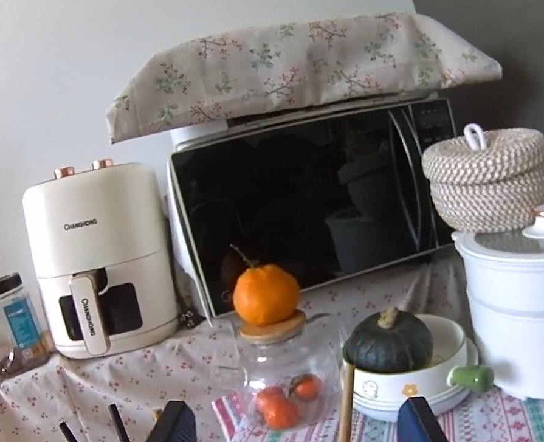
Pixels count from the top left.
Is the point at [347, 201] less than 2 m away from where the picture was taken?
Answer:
Yes
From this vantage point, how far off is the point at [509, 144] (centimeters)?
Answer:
About 51.9 cm
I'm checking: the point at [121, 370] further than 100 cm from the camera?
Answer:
No
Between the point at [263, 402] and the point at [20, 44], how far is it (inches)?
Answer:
About 35.9 in
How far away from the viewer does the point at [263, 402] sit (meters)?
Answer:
About 0.537 m
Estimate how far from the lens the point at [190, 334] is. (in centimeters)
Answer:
About 70.4 cm
